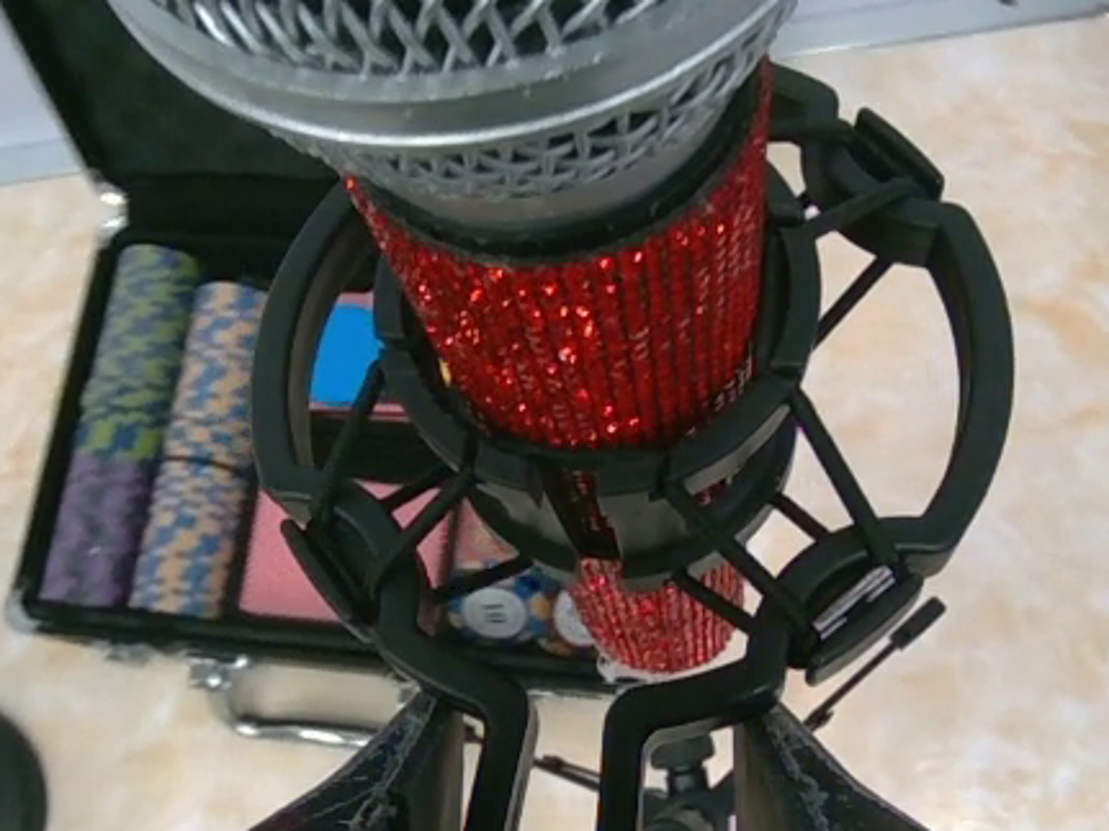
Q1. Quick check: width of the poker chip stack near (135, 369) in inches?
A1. 1.5 inches.

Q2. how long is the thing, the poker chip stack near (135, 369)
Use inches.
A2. 6.7 inches.

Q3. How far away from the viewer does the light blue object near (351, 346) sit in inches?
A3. 20.5 inches.

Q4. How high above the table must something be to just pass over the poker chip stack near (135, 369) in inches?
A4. 1.9 inches.

